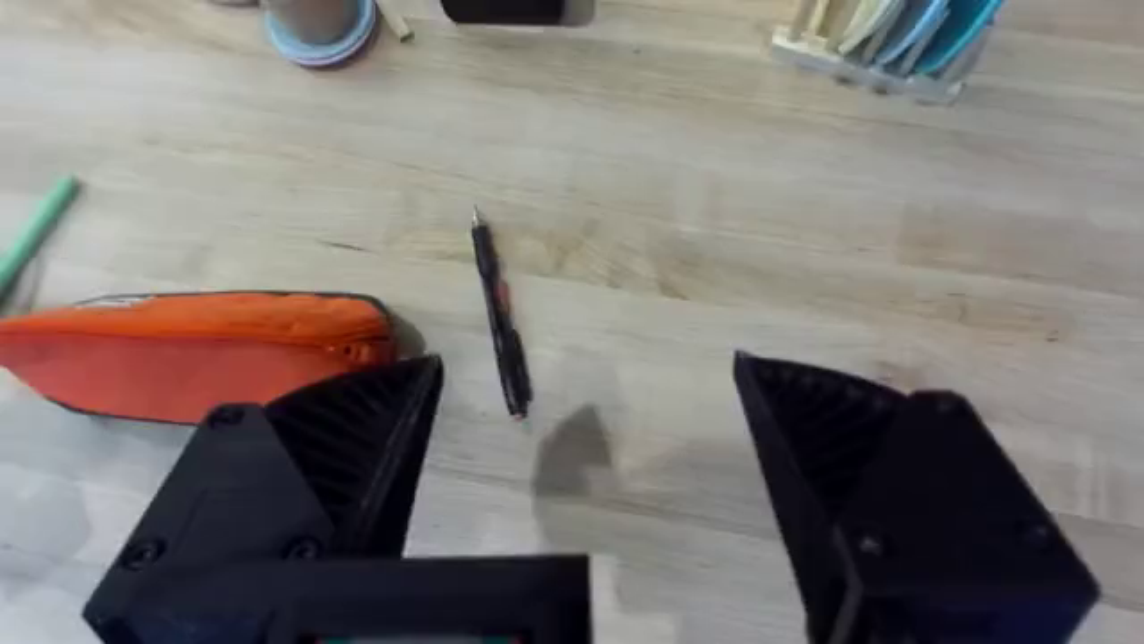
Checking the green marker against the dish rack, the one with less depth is the dish rack.
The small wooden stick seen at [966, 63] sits 435 millimetres from the camera.
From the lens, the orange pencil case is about 356 millimetres away.
